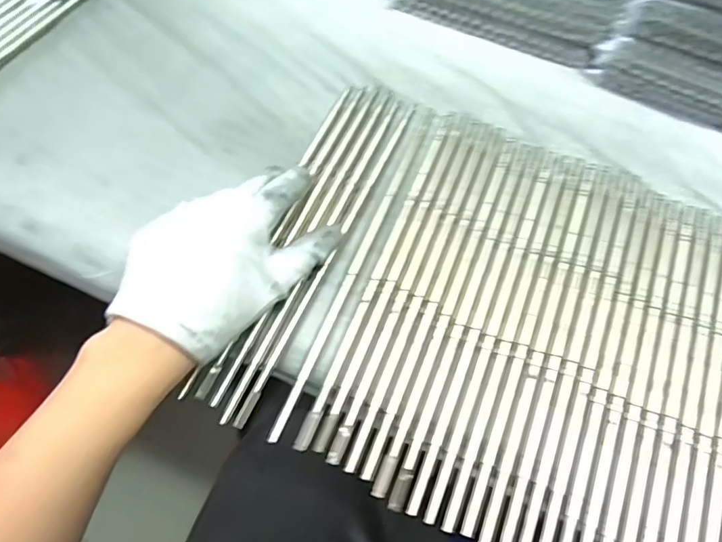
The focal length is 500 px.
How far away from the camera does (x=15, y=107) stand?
0.375 meters

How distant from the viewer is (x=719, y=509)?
0.272 metres

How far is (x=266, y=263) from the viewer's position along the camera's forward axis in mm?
289

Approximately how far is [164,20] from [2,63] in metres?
0.134

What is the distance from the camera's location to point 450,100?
39.3 centimetres

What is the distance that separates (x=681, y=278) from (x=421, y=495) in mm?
218

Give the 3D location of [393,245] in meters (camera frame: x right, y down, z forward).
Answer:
(0.022, -0.017, 0.334)

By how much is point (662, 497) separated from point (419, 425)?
13.5 cm

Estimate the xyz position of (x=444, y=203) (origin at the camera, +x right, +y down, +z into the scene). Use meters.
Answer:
(0.058, -0.047, 0.349)

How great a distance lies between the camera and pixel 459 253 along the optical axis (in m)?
0.333

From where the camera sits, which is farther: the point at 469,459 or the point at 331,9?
the point at 331,9

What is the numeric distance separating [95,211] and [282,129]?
0.146 m

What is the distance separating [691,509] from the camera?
0.890 feet

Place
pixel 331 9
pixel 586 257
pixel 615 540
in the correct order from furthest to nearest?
pixel 331 9 → pixel 586 257 → pixel 615 540

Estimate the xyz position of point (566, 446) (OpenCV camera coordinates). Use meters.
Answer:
(0.115, 0.098, 0.282)

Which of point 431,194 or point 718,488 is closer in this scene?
point 718,488

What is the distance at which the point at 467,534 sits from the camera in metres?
0.263

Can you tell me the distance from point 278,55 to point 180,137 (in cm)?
10.7

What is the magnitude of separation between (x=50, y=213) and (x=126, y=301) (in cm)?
12.6

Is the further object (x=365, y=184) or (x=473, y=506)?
(x=365, y=184)

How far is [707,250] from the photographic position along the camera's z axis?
1.117 feet

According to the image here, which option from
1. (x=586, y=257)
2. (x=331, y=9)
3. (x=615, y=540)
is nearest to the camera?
(x=615, y=540)

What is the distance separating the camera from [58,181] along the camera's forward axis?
1.152 ft
